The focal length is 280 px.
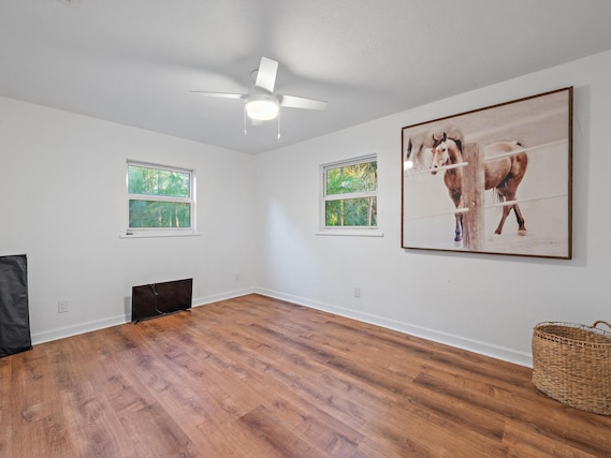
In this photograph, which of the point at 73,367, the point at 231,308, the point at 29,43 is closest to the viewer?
the point at 29,43

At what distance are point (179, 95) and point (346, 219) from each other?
88.4 inches

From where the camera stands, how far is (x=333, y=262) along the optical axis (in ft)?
11.9

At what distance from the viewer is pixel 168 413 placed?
172cm

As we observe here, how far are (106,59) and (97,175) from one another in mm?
1520

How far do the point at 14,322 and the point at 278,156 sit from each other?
341 cm

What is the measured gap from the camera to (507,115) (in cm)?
231

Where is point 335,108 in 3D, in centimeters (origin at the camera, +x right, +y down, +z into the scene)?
(30, -122, 287)

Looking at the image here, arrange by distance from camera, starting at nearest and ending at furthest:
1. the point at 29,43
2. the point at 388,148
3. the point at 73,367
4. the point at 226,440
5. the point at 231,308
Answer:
the point at 226,440
the point at 29,43
the point at 73,367
the point at 388,148
the point at 231,308

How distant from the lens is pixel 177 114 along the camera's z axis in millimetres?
2952

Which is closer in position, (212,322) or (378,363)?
(378,363)

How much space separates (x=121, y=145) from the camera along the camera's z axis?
325cm

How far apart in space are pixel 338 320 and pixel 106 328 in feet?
8.45

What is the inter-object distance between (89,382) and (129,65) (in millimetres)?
2320

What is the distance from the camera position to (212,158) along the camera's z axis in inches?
162

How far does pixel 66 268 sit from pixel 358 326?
3.11m

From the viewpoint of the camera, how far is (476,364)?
2306 millimetres

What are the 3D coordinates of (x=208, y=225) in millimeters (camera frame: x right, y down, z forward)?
(-1387, -48, 4079)

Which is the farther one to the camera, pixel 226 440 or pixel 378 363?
pixel 378 363

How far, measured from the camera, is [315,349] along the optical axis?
261 centimetres

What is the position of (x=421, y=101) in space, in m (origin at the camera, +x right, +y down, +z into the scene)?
(1.10, -1.22, 2.71)

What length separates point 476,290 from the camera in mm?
2516

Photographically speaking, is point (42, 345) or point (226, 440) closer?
point (226, 440)
